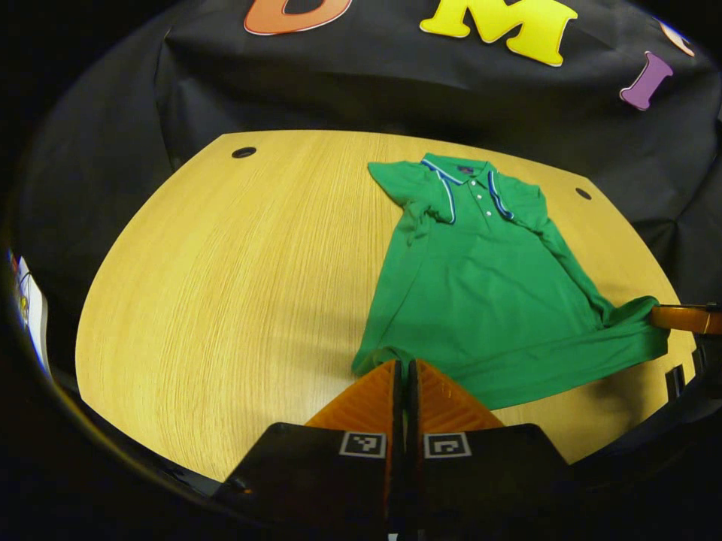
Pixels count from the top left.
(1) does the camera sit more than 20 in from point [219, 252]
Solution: Nope
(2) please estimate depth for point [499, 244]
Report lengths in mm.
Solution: 235 mm
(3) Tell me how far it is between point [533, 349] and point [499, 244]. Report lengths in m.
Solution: 0.137 m
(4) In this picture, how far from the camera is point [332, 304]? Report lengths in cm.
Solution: 21.8 cm
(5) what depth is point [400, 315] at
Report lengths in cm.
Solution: 18.9 cm
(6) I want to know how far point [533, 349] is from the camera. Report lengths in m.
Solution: 0.156 m
